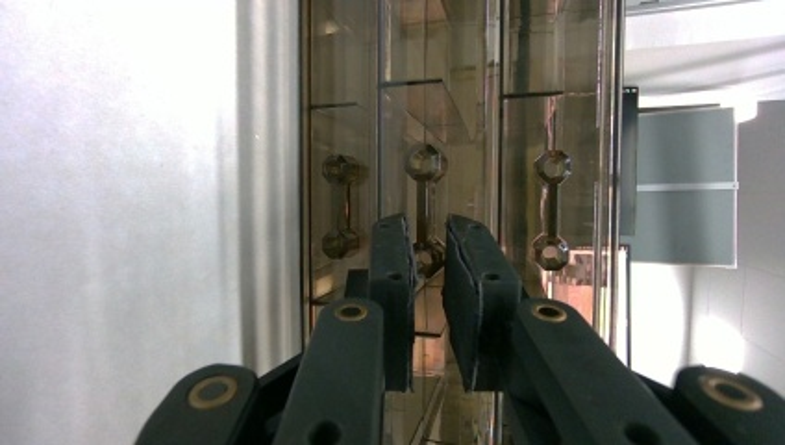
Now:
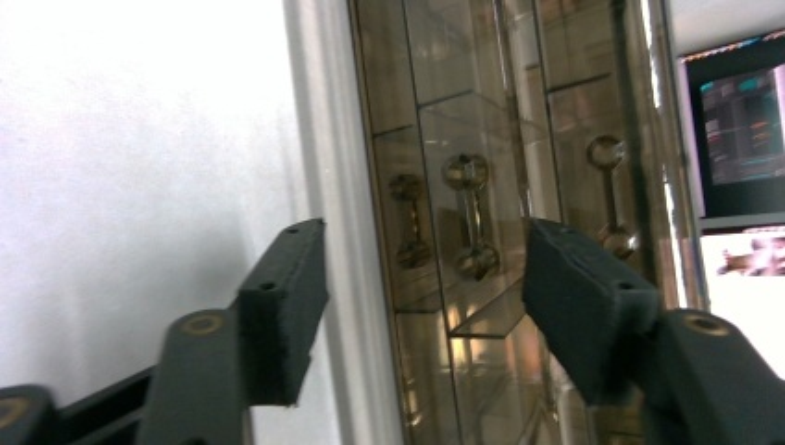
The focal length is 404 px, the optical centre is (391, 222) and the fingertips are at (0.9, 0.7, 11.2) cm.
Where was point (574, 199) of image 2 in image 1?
[521, 206]
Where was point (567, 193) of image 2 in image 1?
[513, 200]
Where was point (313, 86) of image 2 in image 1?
[253, 34]
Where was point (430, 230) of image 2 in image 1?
[366, 219]
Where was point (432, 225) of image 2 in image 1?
[373, 214]
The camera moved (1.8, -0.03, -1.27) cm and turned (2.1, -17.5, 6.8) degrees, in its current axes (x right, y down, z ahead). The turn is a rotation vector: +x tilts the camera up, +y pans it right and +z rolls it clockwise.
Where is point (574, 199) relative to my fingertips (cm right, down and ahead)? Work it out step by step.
In image 1: (521, 206)
Lens distortion: small
Without the rotation = (521, 206) rotated by (-2.1, 17.5, -6.8) degrees = (674, 194)
Parallax in x = 674 - 574 = 100 px
Pixels from centre = 674 - 391 = 283 px
Depth = (focal length * move right - pixels from centre * move ahead) / parallax = (404 * 1.8 - 283 * (-1.27)) / 100 = (727.2 - (-359.41)) / 100 = 1086.61 / 100 = 10.9 cm
Right of the camera = (x - centre x) * depth / focal length = (574 - 391) * 10.9 / 404 = 4.9 cm
Down from the camera = (y - centre y) * depth / focal length = (199 - 222) * 10.9 / 404 = -0.6 cm
Offset = (right, down, depth) - fingertips = (4.9, -0.6, 10.9) - (0.9, 0.7, 11.2) = (4.0, -1.3, -0.3) cm
Would closing now pinch that exact spot? maybe
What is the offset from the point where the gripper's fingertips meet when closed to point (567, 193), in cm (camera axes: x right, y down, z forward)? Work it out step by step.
In image 1: (513, 200)
Lens distortion: small
Without the rotation = (513, 200) rotated by (-2.1, 17.5, -6.8) degrees = (662, 188)
Parallax in x = 662 - 567 = 95 px
Pixels from centre = 662 - 391 = 271 px
Depth = (focal length * move right - pixels from centre * move ahead) / parallax = (404 * 1.8 - 271 * (-1.27)) / 95 = (727.2 - (-344.17)) / 95 = 1071.37 / 95 = 11.3 cm
Right of the camera = (x - centre x) * depth / focal length = (567 - 391) * 11.3 / 404 = 4.9 cm
Down from the camera = (y - centre y) * depth / focal length = (193 - 222) * 11.3 / 404 = -0.8 cm
Offset = (right, down, depth) - fingertips = (4.9, -0.8, 11.3) - (0.9, 0.7, 11.2) = (4.0, -1.5, 0.1) cm
Would closing now pinch that exact spot? maybe
